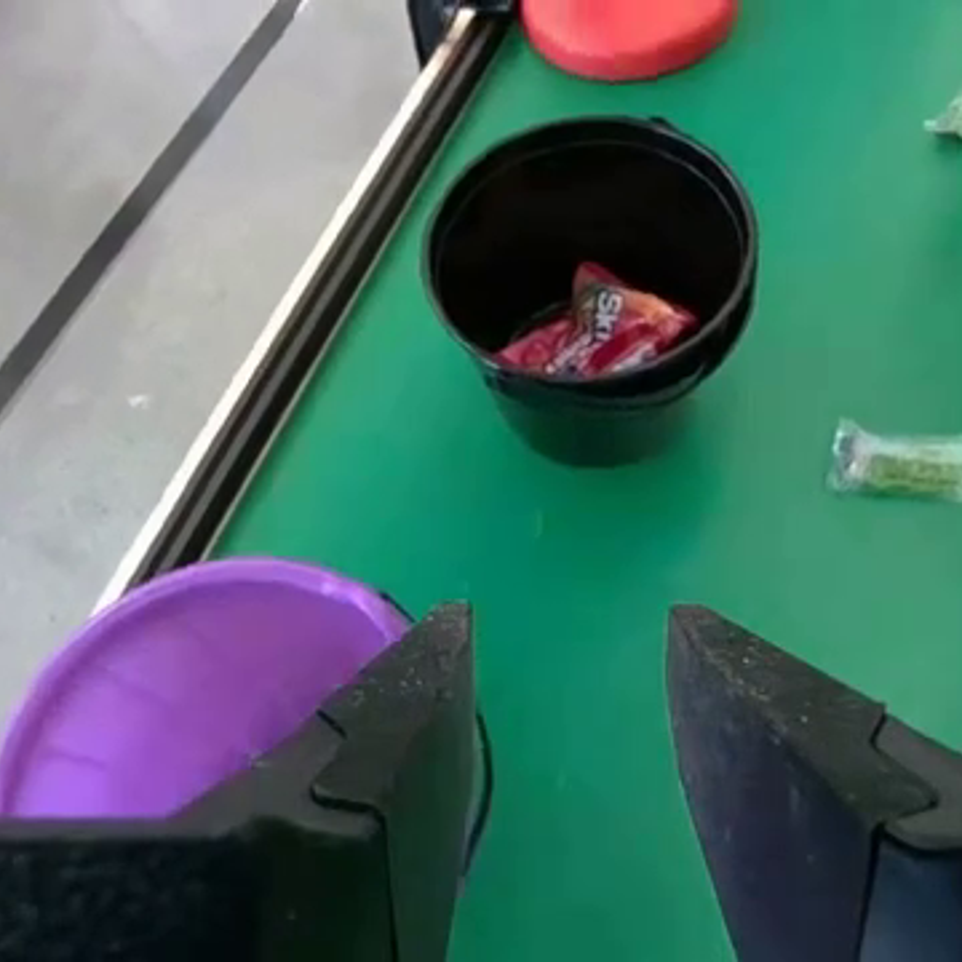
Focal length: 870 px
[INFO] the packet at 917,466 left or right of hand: Right
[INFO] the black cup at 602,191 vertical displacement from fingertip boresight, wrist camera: Up: 0.048 m
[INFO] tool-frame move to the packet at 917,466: Right: 0.198 m; down: 0.080 m; forward: 0.309 m
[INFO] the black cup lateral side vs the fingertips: Right
